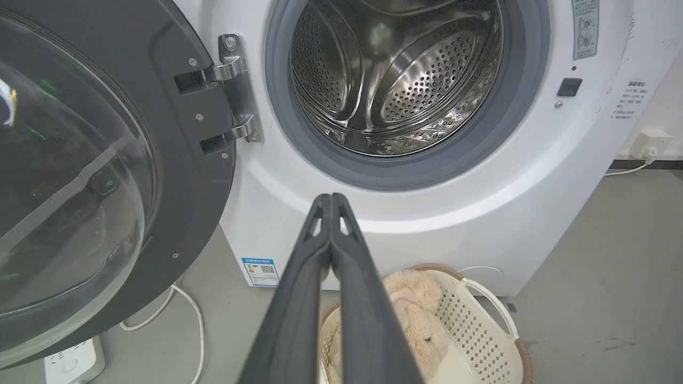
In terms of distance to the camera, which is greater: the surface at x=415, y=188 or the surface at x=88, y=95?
The surface at x=415, y=188 lies farther out.
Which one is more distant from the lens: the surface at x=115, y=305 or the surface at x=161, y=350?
That would be the surface at x=161, y=350.
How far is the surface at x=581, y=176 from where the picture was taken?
Looks like 382 mm.
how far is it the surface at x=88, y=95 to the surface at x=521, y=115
That's roughly 496 mm.
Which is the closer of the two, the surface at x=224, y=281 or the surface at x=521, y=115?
Closer: the surface at x=521, y=115
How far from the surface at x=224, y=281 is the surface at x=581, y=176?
Around 778 mm.
